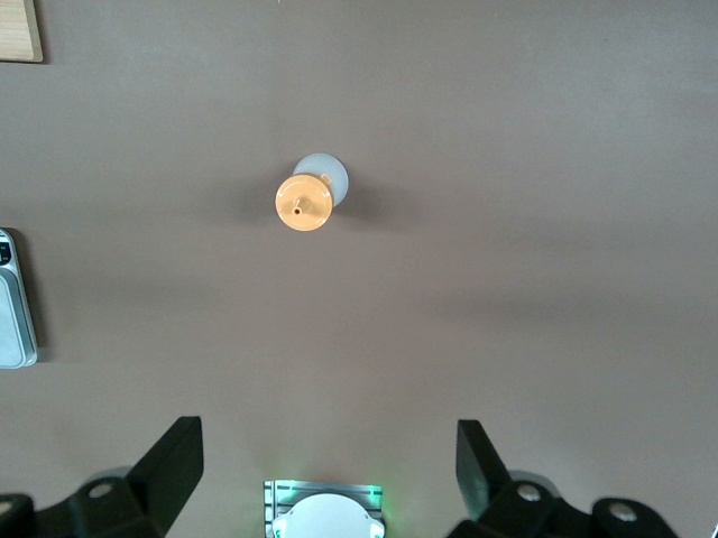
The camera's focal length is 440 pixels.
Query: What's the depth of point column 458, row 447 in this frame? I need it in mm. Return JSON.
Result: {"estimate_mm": 154}
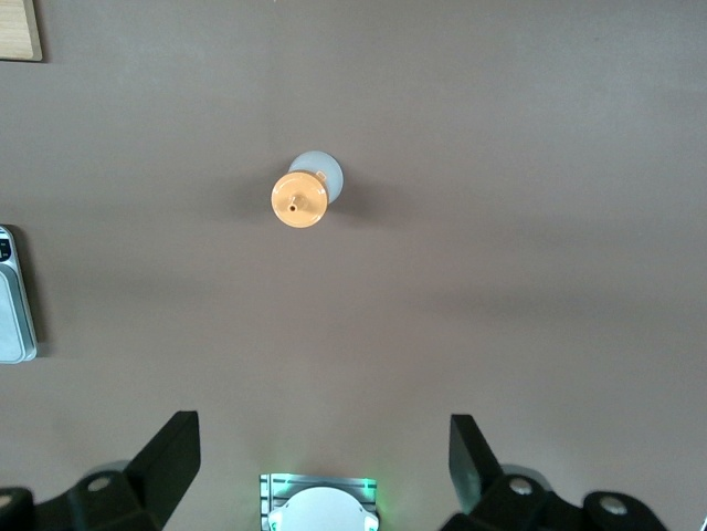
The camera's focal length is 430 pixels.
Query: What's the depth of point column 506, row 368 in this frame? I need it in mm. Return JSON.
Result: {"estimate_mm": 642}
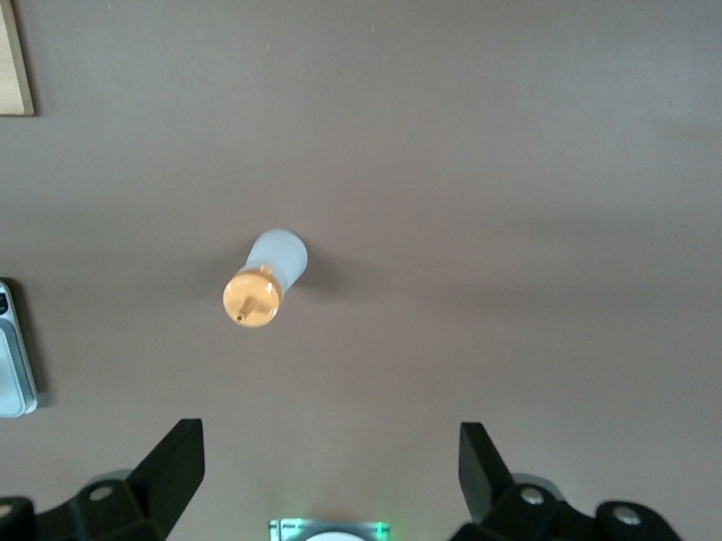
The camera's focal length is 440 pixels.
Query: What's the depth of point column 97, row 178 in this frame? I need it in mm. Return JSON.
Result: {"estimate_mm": 533}
